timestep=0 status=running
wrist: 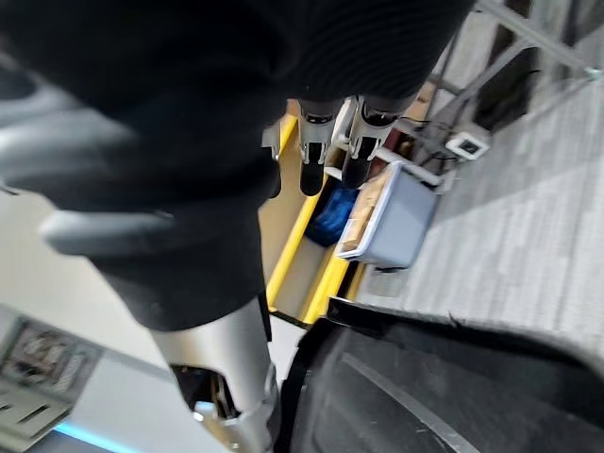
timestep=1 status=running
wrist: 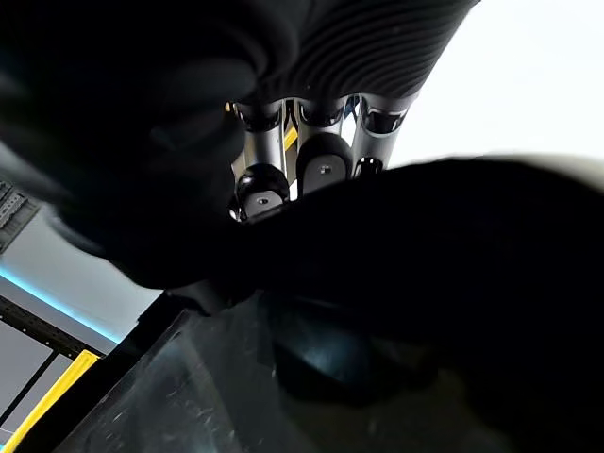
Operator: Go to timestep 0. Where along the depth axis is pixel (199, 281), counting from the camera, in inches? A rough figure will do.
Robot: 3 in from the camera.
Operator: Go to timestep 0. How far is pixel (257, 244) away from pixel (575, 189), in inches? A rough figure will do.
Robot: About 44 in.
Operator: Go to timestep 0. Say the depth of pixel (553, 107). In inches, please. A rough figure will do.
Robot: Looks like 40 in.
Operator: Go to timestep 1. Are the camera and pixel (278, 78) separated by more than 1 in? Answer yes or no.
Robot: Yes
